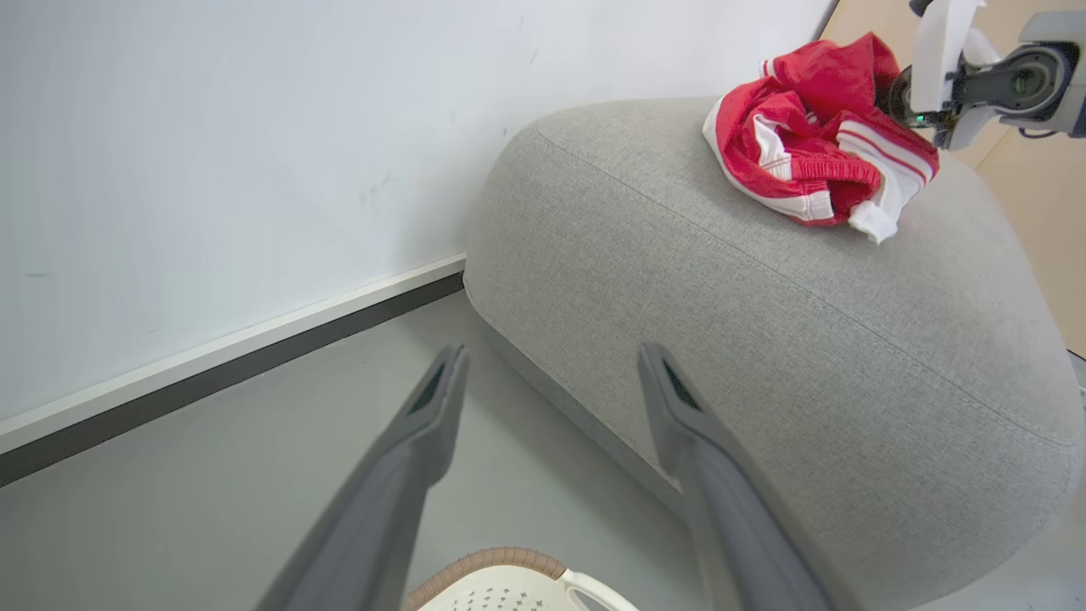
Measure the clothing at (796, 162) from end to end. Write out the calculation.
Actual size ~ 13.1 cm
Edges: (739, 189), (893, 119)
Size in pixels = sqrt((893 - 739)**2 + (189 - 119)**2) = 169 px
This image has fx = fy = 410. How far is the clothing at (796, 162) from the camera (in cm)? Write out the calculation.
Distance = focal length * actual size / size in pixels = 410 * 13.1 / 169 = 31.8 cm
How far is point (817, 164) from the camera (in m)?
0.298
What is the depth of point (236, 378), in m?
0.478
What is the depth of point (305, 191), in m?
0.417
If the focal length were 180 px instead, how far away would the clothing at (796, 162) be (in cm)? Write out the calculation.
Distance = focal length * actual size / size in pixels = 180 * 13.1 / 169 = 14.0 cm
